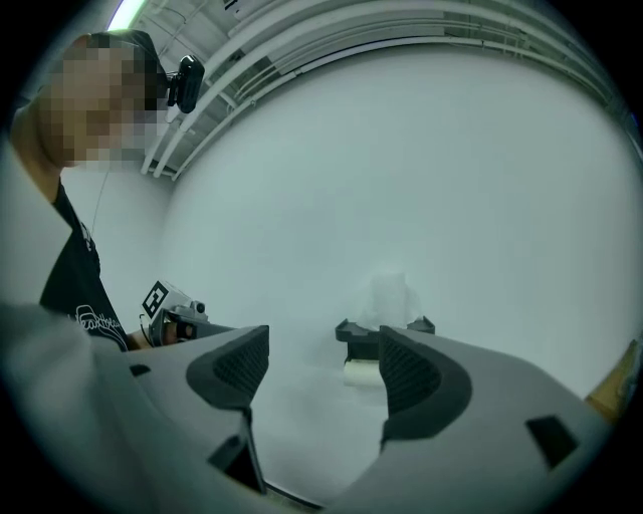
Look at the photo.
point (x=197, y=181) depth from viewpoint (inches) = 39.6
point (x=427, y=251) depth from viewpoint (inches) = 11.4
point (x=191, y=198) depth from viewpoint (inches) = 38.5
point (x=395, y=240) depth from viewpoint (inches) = 12.8
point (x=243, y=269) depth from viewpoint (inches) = 20.0
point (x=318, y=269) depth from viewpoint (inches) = 15.3
